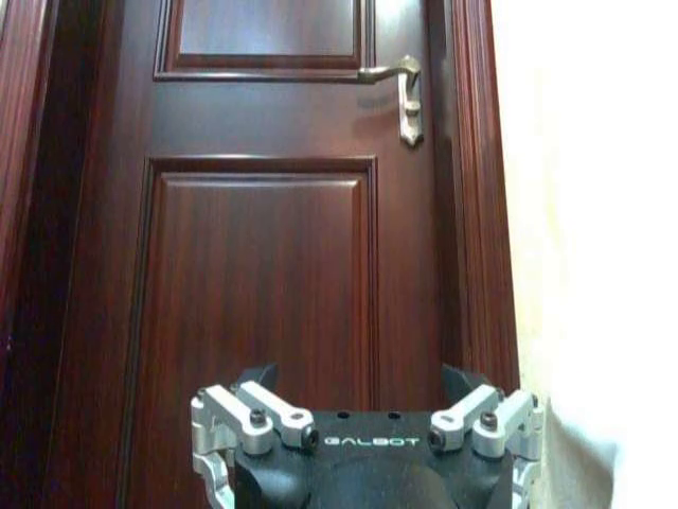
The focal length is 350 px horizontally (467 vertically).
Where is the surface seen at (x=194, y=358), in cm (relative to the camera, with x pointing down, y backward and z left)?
(13.3, -60.7, 26.5)

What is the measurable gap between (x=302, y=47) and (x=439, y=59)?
27.4cm

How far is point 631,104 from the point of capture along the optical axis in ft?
1.949

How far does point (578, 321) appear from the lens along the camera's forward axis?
1.744 ft

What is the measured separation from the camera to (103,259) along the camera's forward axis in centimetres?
62.5

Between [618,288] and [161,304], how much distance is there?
2.500ft

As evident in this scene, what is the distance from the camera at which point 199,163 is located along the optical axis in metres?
0.661

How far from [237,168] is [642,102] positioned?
2.370 ft

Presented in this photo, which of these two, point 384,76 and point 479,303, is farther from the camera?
point 384,76

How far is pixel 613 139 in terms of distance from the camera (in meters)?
0.583

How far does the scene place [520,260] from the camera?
54.4 centimetres

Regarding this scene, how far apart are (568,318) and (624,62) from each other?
36.6 centimetres

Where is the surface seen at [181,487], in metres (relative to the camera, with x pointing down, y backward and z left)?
(0.288, -0.578, 0.275)

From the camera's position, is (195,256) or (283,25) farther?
(283,25)

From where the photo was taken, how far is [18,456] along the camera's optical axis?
51.9cm

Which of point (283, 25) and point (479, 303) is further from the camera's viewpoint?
point (283, 25)

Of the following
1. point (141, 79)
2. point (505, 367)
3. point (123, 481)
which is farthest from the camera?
point (141, 79)

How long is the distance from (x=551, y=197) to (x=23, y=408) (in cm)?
86.4

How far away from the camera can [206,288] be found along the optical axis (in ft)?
2.052

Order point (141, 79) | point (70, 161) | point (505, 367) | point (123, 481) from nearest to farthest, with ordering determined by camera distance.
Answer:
point (505, 367), point (123, 481), point (70, 161), point (141, 79)

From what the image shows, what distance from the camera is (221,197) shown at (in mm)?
652

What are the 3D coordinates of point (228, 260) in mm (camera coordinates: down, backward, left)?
(3, -634, 214)

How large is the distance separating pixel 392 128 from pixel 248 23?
1.123 feet
